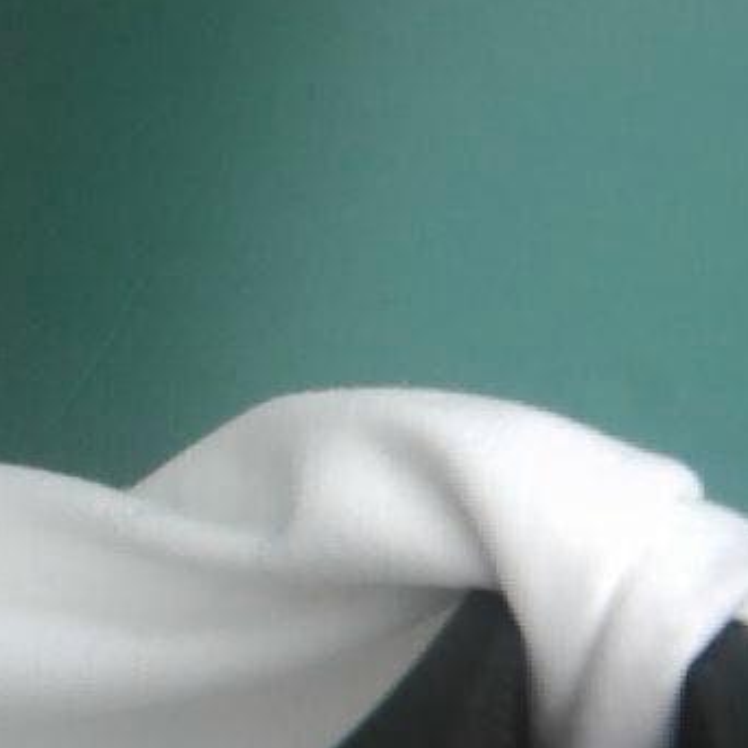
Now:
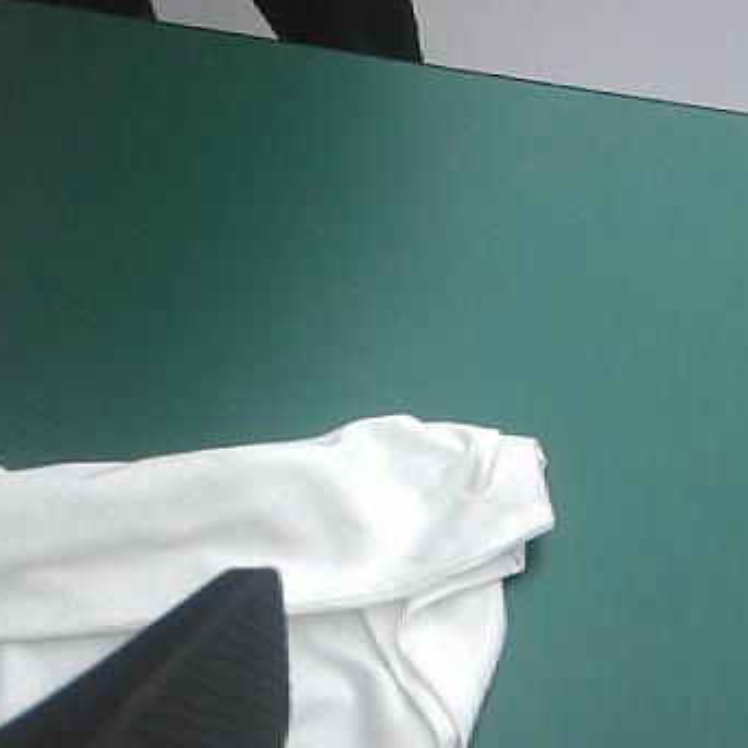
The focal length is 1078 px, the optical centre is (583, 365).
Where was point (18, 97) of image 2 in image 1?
out of view
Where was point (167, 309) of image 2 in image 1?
out of view
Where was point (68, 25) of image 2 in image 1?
out of view
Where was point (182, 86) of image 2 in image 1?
out of view
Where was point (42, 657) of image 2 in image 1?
out of view
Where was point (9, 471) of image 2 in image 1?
out of view
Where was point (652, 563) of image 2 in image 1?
out of view
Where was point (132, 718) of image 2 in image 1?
on the gripper
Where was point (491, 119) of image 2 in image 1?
out of view
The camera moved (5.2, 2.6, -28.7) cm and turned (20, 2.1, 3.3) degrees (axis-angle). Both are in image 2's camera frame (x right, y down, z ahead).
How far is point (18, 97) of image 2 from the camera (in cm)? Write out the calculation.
Same point in image 1: out of view, so can't triangulate
Depth by eye ≈ 61.2 cm
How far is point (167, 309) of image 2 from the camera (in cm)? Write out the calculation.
Same point in image 1: out of view, so can't triangulate
Depth by eye ≈ 54.9 cm
